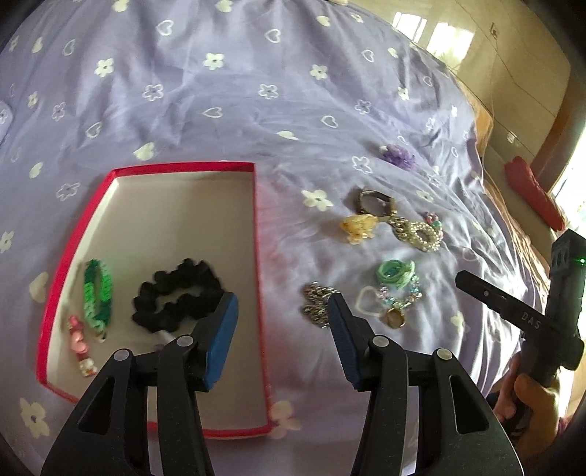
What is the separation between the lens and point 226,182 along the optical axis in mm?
280

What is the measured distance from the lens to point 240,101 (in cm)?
38.9

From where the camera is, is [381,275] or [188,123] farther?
[188,123]

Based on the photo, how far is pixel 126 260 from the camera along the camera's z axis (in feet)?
0.642

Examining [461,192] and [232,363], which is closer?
[232,363]

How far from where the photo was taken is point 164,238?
0.722 ft

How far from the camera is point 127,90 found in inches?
11.48

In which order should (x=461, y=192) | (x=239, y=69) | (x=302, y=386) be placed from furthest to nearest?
(x=461, y=192), (x=239, y=69), (x=302, y=386)

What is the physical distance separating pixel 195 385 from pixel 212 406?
0.340ft

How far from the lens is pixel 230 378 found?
0.147m

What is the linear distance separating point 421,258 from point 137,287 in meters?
0.344

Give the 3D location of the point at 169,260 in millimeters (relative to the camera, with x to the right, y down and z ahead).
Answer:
(-112, 20, 206)

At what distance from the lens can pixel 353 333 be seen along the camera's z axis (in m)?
0.082

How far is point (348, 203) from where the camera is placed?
306 mm

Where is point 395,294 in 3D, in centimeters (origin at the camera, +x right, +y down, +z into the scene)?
(12.7, 6.0, 22.7)

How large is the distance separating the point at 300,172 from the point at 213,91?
0.269 meters

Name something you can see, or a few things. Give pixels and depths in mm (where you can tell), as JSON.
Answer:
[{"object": "red-rimmed tray", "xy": [251, 234]}, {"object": "black scrunchie", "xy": [175, 293], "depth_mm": 179}, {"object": "silver chain", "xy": [316, 304]}, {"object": "green bracelet", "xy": [97, 293]}, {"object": "pink charm", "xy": [78, 338]}]

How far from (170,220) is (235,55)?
392mm
